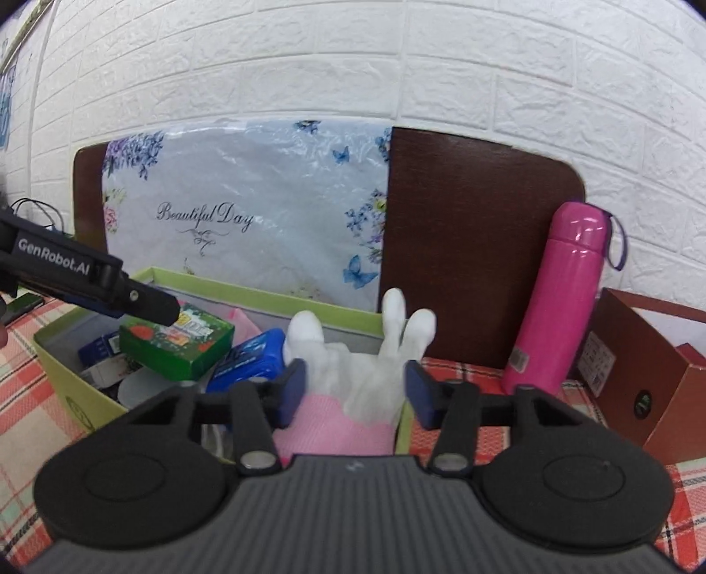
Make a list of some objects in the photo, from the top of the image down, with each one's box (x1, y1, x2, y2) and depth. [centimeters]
pink thermos bottle: [502, 202, 627, 394], 25.2 cm
light green storage box: [34, 268, 382, 432], 24.1 cm
green box: [119, 303, 234, 381], 17.5 cm
blue plastic packet: [206, 329, 285, 392], 19.3 cm
blue plastic packet: [78, 331, 120, 369], 19.5 cm

